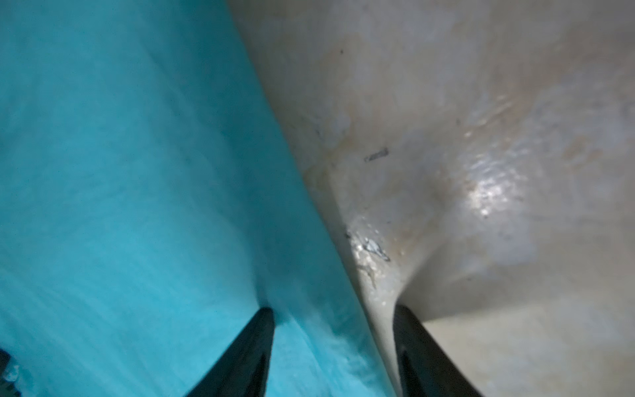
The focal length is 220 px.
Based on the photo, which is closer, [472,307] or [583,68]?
[583,68]

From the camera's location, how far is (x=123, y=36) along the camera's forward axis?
0.199 feet

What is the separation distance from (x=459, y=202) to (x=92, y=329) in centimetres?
18.5

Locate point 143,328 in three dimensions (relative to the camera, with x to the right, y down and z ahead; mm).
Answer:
(-91, 63, 112)

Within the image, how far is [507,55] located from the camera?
0.05 m

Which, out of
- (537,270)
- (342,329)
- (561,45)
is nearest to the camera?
(561,45)

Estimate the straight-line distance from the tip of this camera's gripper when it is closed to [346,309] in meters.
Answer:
0.01

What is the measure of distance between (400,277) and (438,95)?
0.198 feet

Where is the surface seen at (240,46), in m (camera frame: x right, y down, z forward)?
(-0.024, -0.040, 0.065)

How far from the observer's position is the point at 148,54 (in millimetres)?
62

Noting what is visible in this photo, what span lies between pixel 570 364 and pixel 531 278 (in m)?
0.04

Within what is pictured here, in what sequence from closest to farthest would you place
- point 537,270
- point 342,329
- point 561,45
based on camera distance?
point 561,45
point 537,270
point 342,329

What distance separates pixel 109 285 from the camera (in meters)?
0.10

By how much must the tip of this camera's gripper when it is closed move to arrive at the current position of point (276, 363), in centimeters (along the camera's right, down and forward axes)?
(-2.4, 2.8, 1.5)

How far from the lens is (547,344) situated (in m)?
0.08

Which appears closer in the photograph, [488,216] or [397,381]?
[488,216]

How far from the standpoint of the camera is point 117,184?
7.9 centimetres

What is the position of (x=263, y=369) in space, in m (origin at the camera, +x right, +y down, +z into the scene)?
(-0.023, 0.062, 0.085)

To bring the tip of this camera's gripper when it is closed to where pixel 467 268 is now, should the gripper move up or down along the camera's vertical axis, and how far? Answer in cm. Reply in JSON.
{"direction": "up", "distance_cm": 2.6}

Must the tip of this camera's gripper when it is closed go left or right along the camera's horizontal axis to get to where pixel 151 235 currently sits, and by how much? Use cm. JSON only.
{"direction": "left", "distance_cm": 6.8}

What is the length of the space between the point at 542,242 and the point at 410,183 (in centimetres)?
4.4

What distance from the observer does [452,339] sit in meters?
0.09

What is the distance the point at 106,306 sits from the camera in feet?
0.36

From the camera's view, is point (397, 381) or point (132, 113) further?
point (397, 381)

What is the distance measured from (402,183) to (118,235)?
11.0 cm

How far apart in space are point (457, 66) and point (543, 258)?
6.3 cm

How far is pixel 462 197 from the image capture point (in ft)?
0.23
